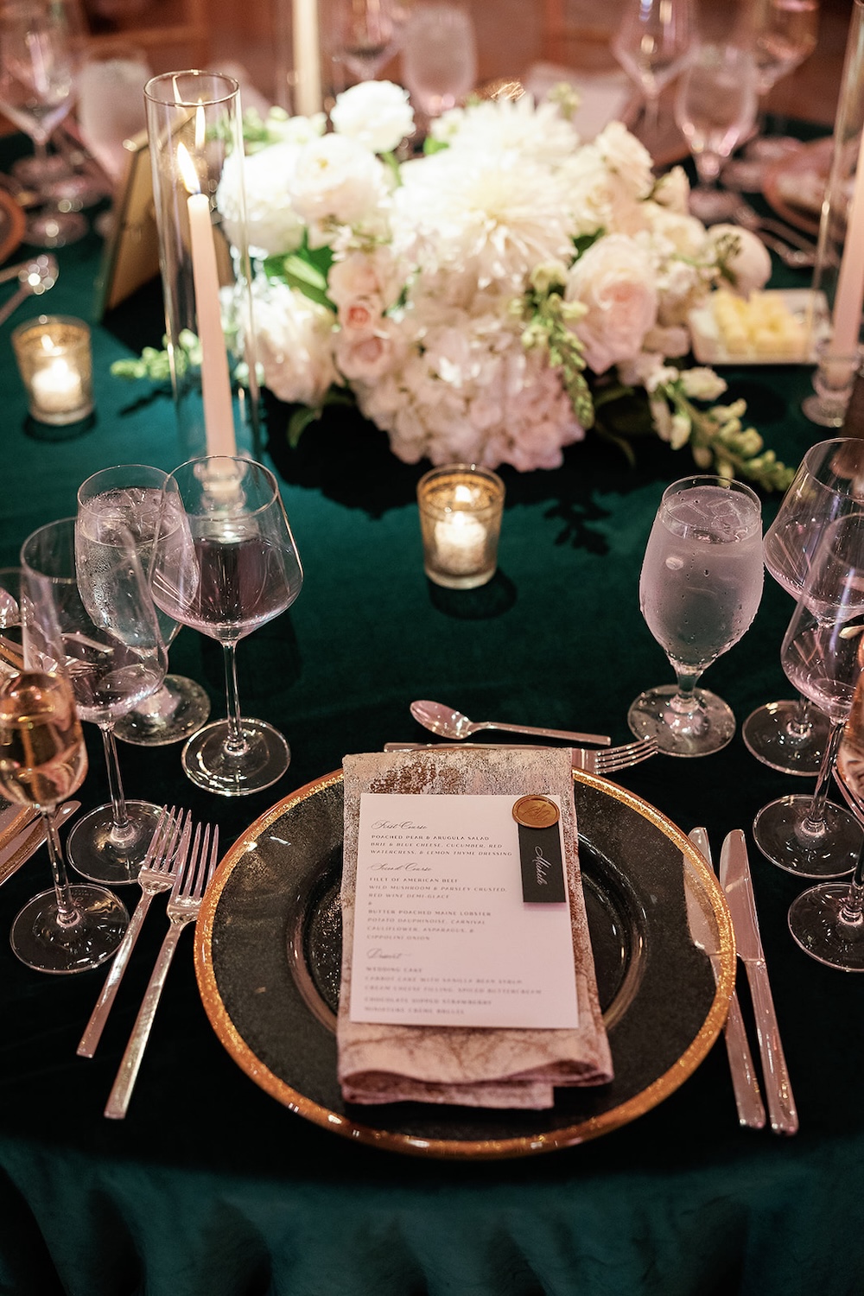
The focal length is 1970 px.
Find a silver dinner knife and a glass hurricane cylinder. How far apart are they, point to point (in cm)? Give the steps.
Silver dinner knife: pixel (757, 979), depth ≈ 120.5 cm
Glass hurricane cylinder: pixel (206, 261), depth ≈ 150.0 cm
Difference in the image plane ≈ 62.1 cm
Depth difference = 150.0 - 120.5 = 29.5 cm
Straight-line distance = sqrt(difference in the image plane^2 + depth difference^2) = sqrt(62.1^2 + 29.5^2) = 68.8 cm
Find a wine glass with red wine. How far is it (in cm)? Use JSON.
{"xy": [225, 599], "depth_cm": 130.8}
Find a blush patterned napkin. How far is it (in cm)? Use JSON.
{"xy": [466, 1047], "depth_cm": 112.6}
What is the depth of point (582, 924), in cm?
119.6
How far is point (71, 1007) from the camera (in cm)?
119.9
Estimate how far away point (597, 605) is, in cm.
153.9
